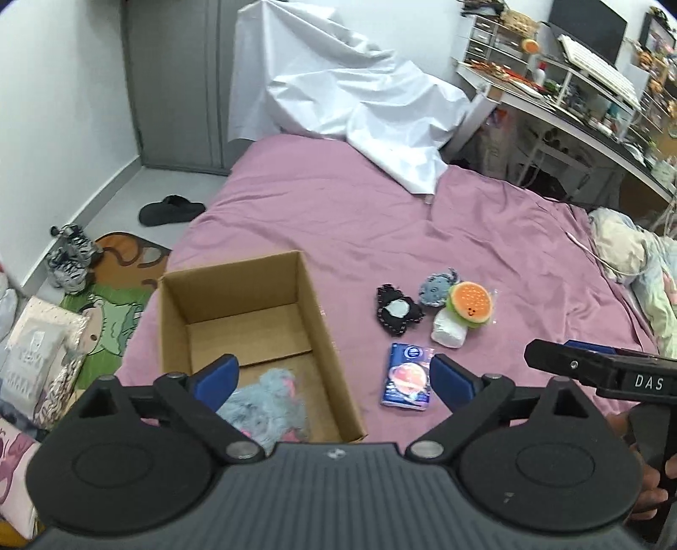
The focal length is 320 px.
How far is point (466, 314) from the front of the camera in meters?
0.347

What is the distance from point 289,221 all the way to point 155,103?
1.229 m

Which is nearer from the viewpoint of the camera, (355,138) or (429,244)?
(429,244)

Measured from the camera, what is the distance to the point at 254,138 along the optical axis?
0.834 meters

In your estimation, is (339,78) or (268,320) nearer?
(268,320)

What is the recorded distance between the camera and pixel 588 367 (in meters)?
0.129

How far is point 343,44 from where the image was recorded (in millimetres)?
700

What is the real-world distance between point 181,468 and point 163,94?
155.8 centimetres

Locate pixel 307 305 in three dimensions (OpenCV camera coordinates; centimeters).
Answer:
(-2.9, 2.5, 33.4)

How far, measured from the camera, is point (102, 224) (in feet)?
3.539

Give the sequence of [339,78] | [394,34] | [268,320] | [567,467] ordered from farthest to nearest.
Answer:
[394,34] > [339,78] > [268,320] > [567,467]

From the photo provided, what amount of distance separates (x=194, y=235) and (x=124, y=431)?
0.451 m

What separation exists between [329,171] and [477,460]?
607 millimetres

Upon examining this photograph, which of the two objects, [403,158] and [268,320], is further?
[403,158]

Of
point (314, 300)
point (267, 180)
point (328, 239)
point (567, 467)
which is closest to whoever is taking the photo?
point (567, 467)

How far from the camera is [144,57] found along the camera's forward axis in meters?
0.940

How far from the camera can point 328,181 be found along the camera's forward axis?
0.579 metres

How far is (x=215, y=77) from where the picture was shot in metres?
1.024

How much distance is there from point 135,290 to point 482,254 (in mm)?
1003

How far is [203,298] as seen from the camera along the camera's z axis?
33.2 cm

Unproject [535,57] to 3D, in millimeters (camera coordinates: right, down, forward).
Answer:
(675, -757, 693)

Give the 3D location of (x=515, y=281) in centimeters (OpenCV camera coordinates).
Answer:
(29.3, -0.1, 45.5)

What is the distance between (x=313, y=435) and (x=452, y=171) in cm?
62.0
